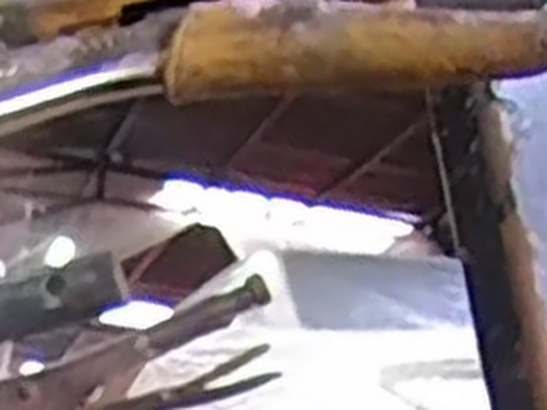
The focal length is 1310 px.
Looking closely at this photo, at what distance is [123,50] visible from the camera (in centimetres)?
28.3

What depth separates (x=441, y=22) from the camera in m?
0.287

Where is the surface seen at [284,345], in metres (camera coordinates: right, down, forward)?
(0.019, 0.274, 2.598)

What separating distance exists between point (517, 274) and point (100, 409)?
0.236m

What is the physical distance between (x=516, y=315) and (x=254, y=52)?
0.459m

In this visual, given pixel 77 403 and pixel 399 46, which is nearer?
pixel 399 46

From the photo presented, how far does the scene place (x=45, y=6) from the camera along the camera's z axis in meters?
0.285

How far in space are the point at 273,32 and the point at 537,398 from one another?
465 millimetres

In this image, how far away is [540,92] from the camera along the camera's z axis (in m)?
0.762

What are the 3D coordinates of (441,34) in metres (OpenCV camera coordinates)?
(0.036, -0.037, 0.286)

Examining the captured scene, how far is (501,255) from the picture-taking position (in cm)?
73.5

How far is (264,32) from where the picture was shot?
0.284 m

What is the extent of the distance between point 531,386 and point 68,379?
0.242 metres

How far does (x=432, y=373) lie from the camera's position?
1957 mm

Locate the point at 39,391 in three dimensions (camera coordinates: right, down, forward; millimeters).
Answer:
(-122, 98, 685)

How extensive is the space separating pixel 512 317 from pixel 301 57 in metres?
0.454

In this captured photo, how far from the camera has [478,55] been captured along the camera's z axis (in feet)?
0.946

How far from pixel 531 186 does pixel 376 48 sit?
0.487 meters

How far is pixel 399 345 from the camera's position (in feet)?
6.955
